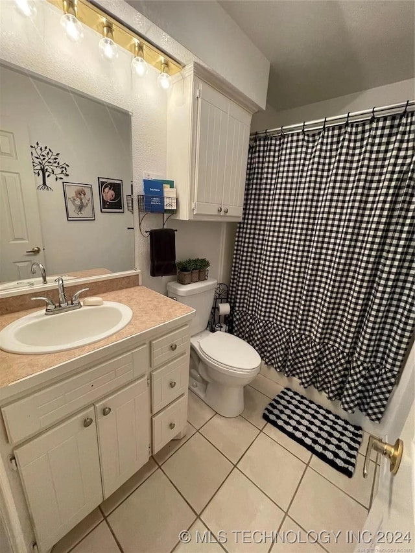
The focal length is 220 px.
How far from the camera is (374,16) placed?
1.11 metres

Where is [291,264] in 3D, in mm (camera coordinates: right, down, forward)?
(624, -92, 1669)

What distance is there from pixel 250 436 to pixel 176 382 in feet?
2.34

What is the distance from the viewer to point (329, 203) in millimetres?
1464

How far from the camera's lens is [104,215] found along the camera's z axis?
1.23 meters

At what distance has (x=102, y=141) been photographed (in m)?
1.16

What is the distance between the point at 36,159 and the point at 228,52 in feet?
3.80

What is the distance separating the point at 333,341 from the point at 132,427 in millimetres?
1346

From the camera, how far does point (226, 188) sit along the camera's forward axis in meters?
1.54

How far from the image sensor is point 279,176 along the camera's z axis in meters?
1.65

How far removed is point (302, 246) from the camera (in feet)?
5.29

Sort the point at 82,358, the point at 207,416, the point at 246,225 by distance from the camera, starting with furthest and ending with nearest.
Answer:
the point at 246,225 → the point at 207,416 → the point at 82,358

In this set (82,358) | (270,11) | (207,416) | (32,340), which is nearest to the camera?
(82,358)

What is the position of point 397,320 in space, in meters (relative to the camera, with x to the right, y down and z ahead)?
(1.11, 0.26, 1.32)

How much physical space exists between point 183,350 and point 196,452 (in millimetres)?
680

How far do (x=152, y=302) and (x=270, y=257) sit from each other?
1.00 meters

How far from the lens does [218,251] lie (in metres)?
2.01

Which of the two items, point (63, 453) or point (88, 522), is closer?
point (63, 453)

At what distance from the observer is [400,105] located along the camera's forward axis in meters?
1.18

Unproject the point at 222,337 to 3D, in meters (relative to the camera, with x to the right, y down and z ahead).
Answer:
(0.11, 0.46, 1.68)

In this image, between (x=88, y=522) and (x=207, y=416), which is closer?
(x=88, y=522)

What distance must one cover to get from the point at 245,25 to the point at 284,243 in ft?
4.18

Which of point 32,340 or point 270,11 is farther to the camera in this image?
point 270,11
